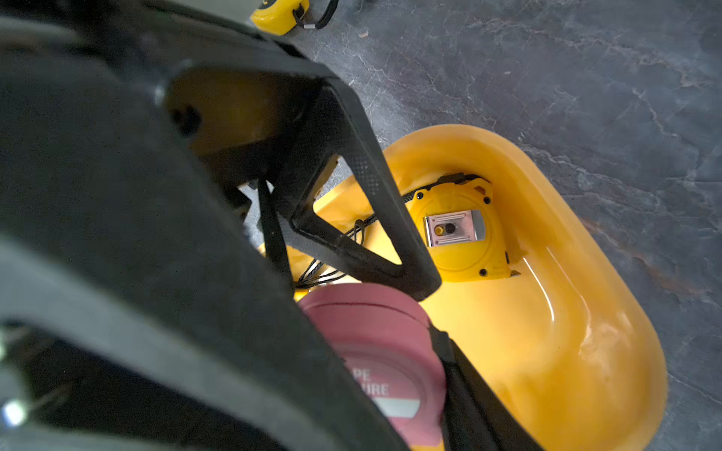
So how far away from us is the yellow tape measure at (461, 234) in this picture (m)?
0.157 m
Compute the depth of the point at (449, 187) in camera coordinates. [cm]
16.4 cm
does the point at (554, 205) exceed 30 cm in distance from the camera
No
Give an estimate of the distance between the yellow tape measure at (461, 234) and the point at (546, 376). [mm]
96 mm
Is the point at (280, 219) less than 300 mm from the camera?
Yes
